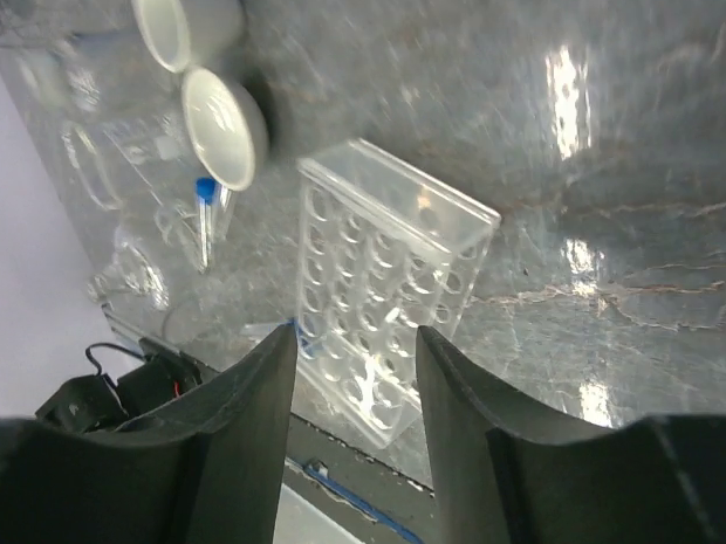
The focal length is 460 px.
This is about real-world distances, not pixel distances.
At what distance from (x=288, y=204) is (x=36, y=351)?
0.72 meters

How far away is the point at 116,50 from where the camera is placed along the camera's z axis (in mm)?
281

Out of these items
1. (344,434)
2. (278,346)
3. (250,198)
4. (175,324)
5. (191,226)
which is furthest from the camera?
(175,324)

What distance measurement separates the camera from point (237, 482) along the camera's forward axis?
0.08m

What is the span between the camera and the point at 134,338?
0.73 metres

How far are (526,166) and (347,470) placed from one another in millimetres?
292

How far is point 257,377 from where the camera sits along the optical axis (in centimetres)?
9.8

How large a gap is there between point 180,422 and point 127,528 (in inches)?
1.02

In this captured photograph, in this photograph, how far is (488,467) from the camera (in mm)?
66

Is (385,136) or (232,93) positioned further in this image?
(232,93)

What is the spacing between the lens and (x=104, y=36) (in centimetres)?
27.4

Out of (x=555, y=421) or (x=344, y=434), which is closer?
(x=555, y=421)

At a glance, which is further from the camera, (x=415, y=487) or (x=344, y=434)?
(x=344, y=434)

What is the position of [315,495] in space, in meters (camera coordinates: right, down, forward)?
(-0.045, 0.214, 0.435)

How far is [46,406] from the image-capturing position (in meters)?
0.53

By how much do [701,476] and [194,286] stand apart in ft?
1.46

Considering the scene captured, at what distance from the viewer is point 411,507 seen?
313mm

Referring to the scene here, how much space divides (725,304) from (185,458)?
0.488 ft

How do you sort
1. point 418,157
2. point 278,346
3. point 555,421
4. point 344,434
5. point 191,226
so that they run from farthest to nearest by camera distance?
point 191,226 → point 344,434 → point 418,157 → point 278,346 → point 555,421

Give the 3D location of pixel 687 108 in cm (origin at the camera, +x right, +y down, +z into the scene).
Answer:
(8.5, -4.3, 11.9)

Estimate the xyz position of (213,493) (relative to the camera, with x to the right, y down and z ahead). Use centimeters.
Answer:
(-2.2, 3.2, 6.6)

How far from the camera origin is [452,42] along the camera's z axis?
0.16 metres

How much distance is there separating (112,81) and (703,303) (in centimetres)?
36.1
